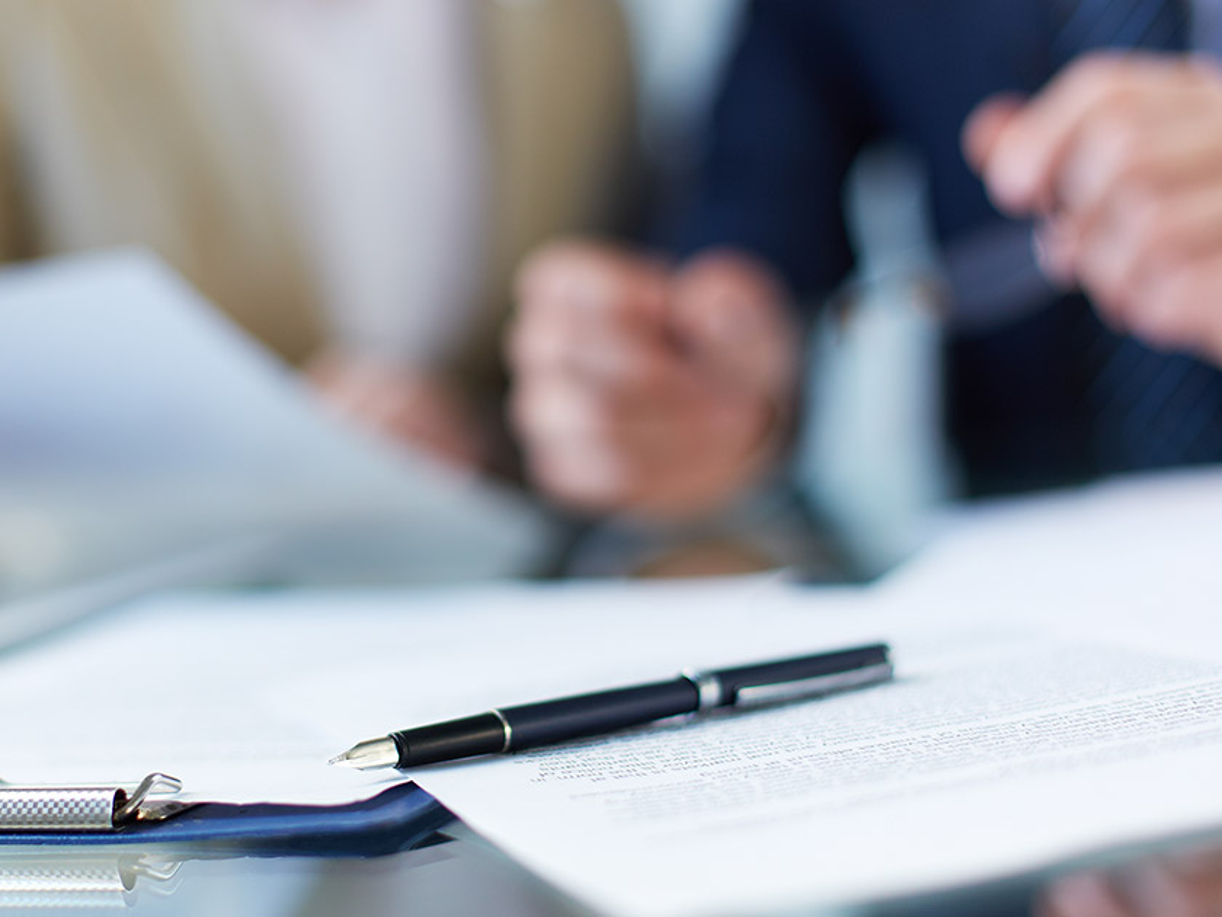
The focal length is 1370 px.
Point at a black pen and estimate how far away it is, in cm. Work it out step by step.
Pixel: (623, 706)
Opposite edges: (330, 759), (891, 658)
Size in pixels = √((891 - 330)² + (759 - 658)²) = 570 px
True size ≈ 11.2 cm
Depth = focal length · true size / size in pixels = 1370 · 11.2 / 570 = 26.9 cm
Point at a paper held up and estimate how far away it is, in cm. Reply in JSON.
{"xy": [106, 427], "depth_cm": 51.6}
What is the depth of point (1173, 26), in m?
0.692
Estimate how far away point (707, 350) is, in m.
0.650
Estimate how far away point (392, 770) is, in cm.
25.4
